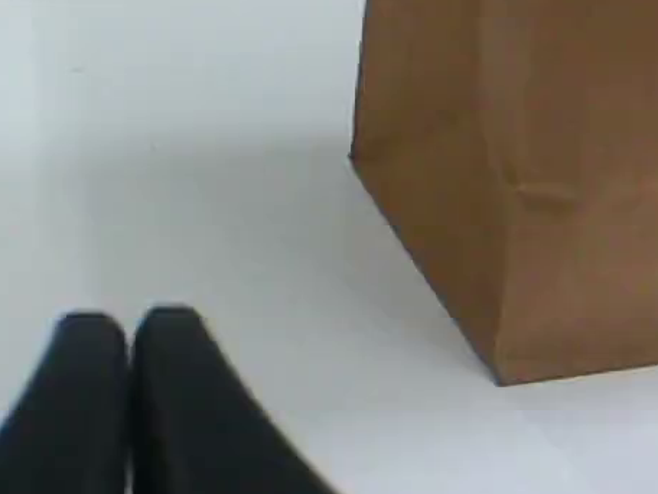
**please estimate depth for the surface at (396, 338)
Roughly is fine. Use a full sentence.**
Seen from the camera, the surface at (396, 338) lies at a depth of 45 cm.

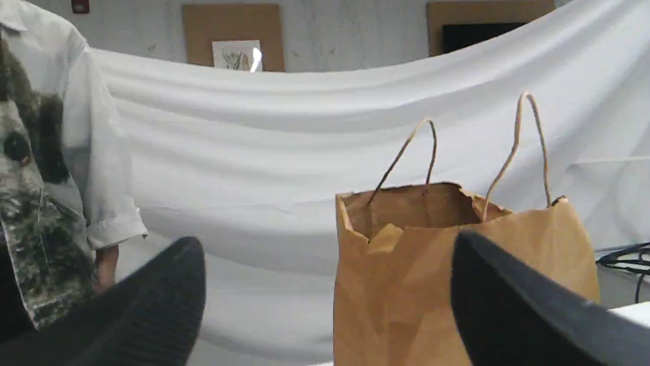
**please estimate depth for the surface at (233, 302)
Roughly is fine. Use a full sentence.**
Seen from the camera, the surface at (233, 302) lies at a depth of 123 cm.

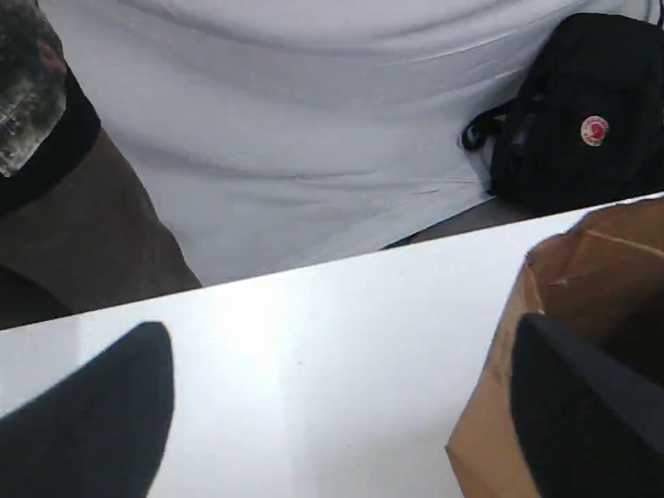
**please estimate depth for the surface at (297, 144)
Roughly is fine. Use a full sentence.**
Seen from the camera, the surface at (297, 144) lies at a depth of 139 cm.

